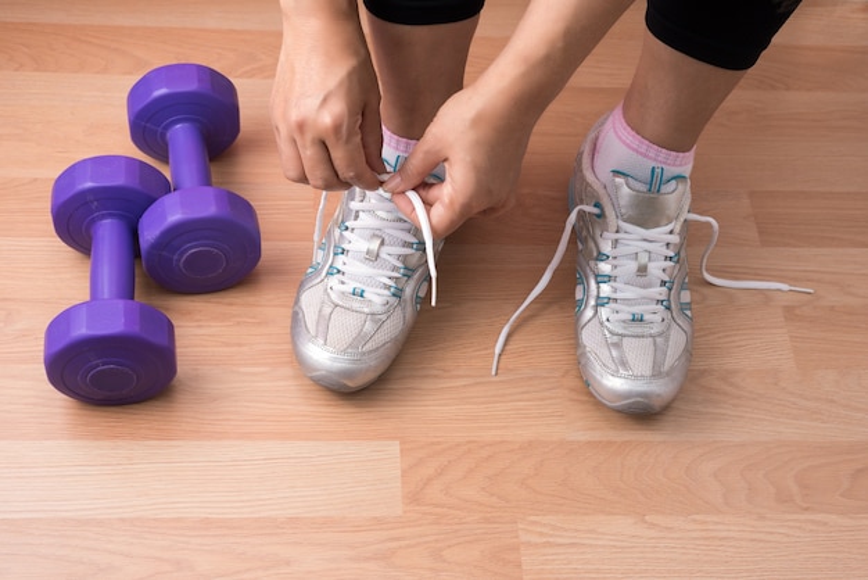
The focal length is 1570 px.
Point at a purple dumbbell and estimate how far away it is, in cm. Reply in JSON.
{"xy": [111, 317], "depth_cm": 116.4}
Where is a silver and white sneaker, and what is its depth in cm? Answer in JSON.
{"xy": [631, 286], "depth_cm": 127.2}
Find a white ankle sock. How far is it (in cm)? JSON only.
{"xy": [637, 158], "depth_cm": 124.4}
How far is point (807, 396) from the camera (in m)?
1.281
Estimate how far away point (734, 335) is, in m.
1.321
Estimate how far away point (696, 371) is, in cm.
129.5
